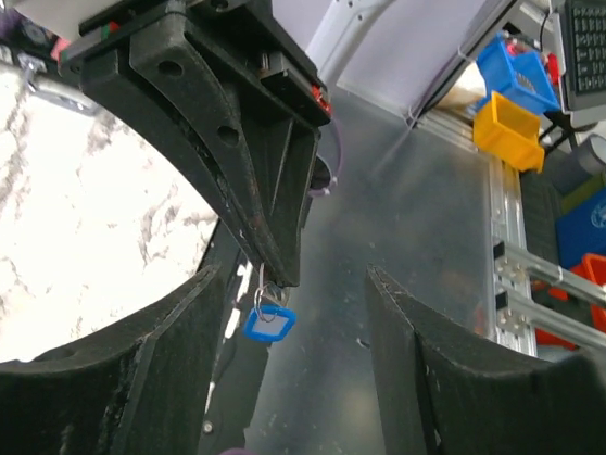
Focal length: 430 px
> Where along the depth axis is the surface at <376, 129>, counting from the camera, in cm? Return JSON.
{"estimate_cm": 87.0}
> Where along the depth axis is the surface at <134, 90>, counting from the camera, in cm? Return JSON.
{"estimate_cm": 15.2}
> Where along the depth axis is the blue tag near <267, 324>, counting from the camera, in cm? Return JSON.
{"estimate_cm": 21.4}
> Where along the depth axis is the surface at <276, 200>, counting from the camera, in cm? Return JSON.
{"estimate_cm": 20.0}
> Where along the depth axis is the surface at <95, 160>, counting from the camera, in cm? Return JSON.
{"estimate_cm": 60.0}
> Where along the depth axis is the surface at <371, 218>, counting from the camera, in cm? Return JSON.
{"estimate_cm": 74.5}
